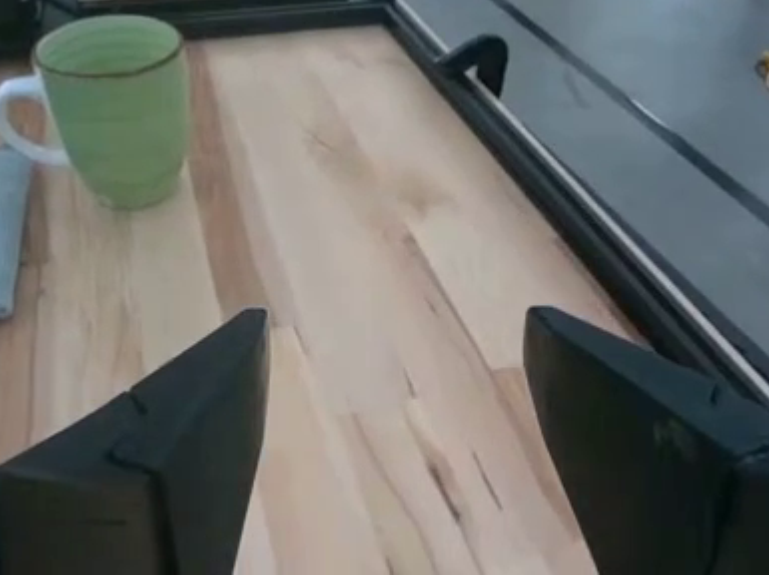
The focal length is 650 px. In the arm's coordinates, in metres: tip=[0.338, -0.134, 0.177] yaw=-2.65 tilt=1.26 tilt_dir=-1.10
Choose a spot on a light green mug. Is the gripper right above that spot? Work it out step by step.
Light green mug: at (108, 84)
Where the gripper would land: below the image
Error right in the image ≈ -0.130 m
Error up in the image ≈ 0.252 m
Image right, in the arm's axes = (cos(yaw), sin(yaw)) = (cos(-2.65), sin(-2.65)) = (-0.882, -0.472)
Image up, in the arm's axes = (-sin(yaw), cos(yaw)) = (0.472, -0.882)
Move = error right · image right + error up · image up = -0.130 · (-0.882, -0.472) + 0.252 · (0.472, -0.882) = (0.234, -0.161) m
New position = tip + move = (0.338, -0.134) + (0.234, -0.161) = (0.572, -0.295) m
Length of the move = √(0.234² + (-0.161)²) = 0.284 m
Lined up (within 0.02 m)? 0.284 ≥ 0.02, so no
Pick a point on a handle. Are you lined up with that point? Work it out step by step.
Handle: at (24, 86)
Where the gripper would land: below the image
Error right in the image ≈ -0.190 m
Error up in the image ≈ 0.279 m
Image right, in the arm's axes = (cos(yaw), sin(yaw)) = (cos(-2.65), sin(-2.65)) = (-0.882, -0.472)
Image up, in the arm's axes = (-sin(yaw), cos(yaw)) = (0.472, -0.882)
Move = error right · image right + error up · image up = -0.190 · (-0.882, -0.472) + 0.279 · (0.472, -0.882) = (0.299, -0.156) m
New position = tip + move = (0.338, -0.134) + (0.299, -0.156) = (0.637, -0.290) m
Length of the move = √(0.299² + (-0.156)²) = 0.337 m
Lined up (within 0.02 m)? 0.337 ≥ 0.02, so no
